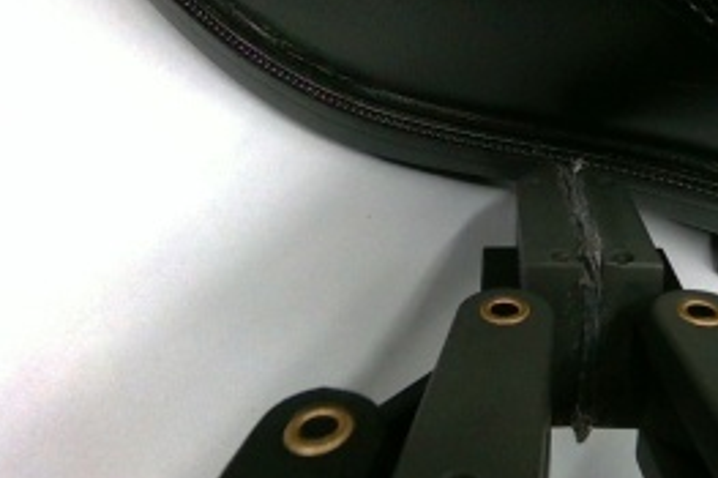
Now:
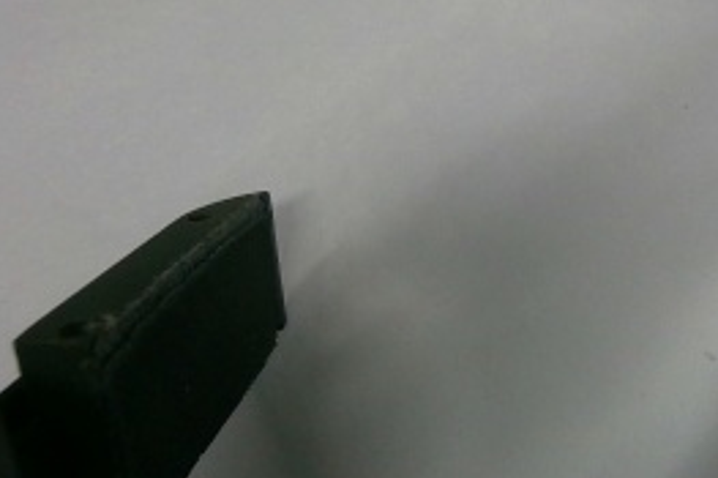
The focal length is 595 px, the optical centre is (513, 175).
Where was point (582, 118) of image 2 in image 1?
[268, 241]
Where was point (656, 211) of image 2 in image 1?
[336, 331]
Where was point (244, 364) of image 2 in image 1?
on the gripper
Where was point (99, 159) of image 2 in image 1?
out of view
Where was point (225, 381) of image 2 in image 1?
on the gripper
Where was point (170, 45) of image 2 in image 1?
out of view
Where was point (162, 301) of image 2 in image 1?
on the gripper
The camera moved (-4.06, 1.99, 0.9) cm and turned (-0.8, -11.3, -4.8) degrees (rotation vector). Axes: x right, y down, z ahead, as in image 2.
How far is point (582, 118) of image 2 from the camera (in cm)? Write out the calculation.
Same point in image 1: (268, 241)
Lens distortion: small
With the camera's turn undone = (268, 241) rotated by (0.8, 11.3, 4.8) degrees = (393, 214)
Disparity in x = 393 - 582 = -189 px
Pixels from centre = 393 - 513 = -120 px
Depth = (focal length * move right - pixels from centre * move ahead) / disparity = (595 * (-4.06) - (-120) * 0.9) / (-189) = (-2415.7 - (-108)) / (-189) = -2307.7 / (-189) = 12.2 cm
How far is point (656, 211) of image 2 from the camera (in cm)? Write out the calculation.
Same point in image 1: (336, 331)
Lens distortion: small
With the camera's turn undone = (336, 331) rotated by (0.8, 11.3, 4.8) degrees = (447, 306)
Disparity in x = 447 - 656 = -209 px
Pixels from centre = 447 - 513 = -66 px
Depth = (focal length * move right - pixels from centre * move ahead) / disparity = (595 * (-4.06) - (-66) * 0.9) / (-209) = (-2415.7 - (-59.4)) / (-209) = -2356.3 / (-209) = 11.3 cm
